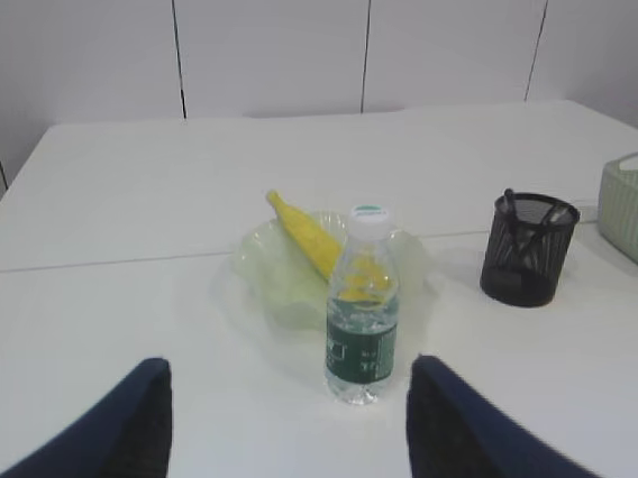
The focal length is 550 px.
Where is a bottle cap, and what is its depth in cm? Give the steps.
Pixel: (370, 223)
Edges: (348, 223), (391, 223)
Size in the image = 391 − 348 = 43 px
True size ≈ 3.1 cm
Depth = focal length × true size / size in the image = 550 × 3.1 / 43 = 39.7 cm
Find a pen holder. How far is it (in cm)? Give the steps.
Pixel: (531, 230)
Edges: (518, 305), (540, 195)
Size in the image = √((540 − 518)² + (305 − 195)²) = 112 px
True size ≈ 12.1 cm
Depth = focal length × true size / size in the image = 550 × 12.1 / 112 = 59.4 cm
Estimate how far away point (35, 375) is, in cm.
51.8
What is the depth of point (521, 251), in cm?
57.3
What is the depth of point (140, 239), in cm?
73.1
